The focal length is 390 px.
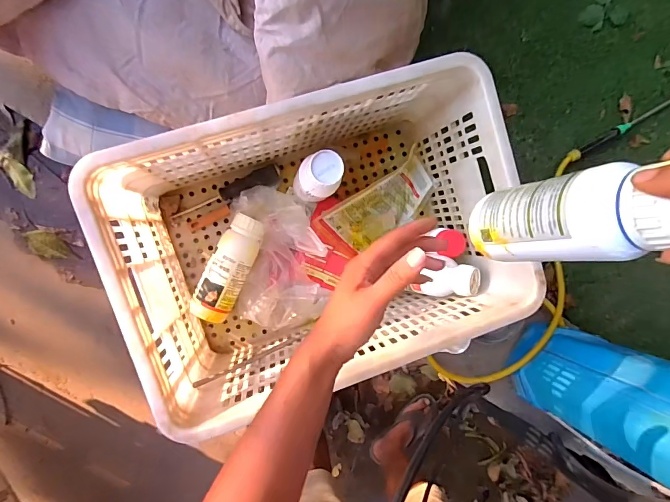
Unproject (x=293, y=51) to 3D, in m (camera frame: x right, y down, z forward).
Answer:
(-0.054, -0.260, 0.514)

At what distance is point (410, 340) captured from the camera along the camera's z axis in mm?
547

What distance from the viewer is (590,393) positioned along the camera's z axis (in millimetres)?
639

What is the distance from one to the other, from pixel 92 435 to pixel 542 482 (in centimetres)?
147.6

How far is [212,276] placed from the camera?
26.54 inches

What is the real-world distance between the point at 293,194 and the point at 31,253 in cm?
84.8

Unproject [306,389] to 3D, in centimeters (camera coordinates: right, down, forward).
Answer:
(-2.4, 11.8, 33.6)

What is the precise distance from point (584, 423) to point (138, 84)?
2.820 ft

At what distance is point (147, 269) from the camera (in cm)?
56.7

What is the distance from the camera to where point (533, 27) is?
0.867 metres

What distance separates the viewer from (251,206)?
27.56 inches

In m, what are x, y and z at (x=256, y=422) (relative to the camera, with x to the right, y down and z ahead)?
(-0.068, 0.148, 0.340)

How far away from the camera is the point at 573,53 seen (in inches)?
34.90

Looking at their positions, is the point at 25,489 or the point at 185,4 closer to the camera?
the point at 185,4

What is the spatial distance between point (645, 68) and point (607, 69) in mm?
97

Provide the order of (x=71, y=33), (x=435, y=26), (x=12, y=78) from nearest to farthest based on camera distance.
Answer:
(x=71, y=33), (x=12, y=78), (x=435, y=26)

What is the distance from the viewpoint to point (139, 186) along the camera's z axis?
1.979ft

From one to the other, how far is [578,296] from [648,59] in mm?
570

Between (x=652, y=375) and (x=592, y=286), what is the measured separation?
0.391 m

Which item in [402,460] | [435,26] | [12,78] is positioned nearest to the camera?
[12,78]

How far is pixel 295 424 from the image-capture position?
0.333 meters

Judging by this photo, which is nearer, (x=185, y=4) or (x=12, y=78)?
(x=185, y=4)

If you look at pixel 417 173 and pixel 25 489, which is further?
pixel 25 489
